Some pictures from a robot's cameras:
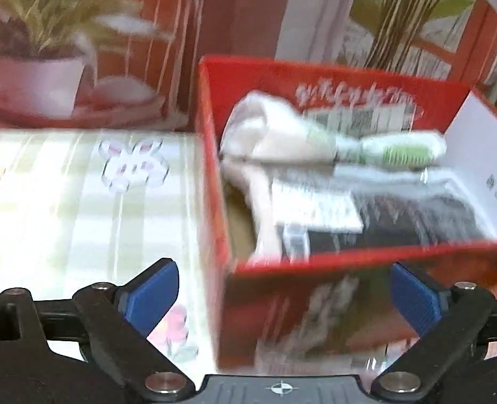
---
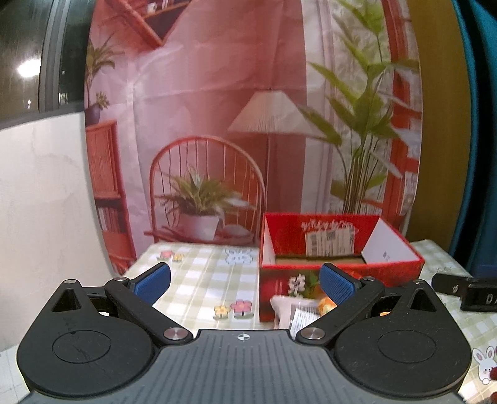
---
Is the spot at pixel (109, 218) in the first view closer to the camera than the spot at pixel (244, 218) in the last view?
Yes.
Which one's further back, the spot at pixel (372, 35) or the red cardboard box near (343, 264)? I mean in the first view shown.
The spot at pixel (372, 35).
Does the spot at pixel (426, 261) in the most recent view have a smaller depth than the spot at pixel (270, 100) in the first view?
No.
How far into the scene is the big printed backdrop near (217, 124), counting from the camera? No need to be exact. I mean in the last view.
64 cm.
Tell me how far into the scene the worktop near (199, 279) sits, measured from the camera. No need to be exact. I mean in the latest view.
51 cm.
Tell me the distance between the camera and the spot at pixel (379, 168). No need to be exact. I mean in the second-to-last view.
37 cm.
